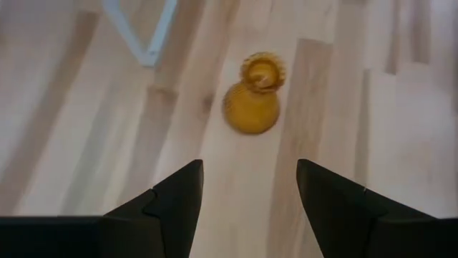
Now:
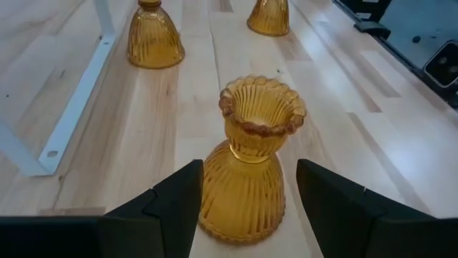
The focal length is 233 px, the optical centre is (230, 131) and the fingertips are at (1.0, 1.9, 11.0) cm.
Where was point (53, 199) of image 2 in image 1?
[153, 82]
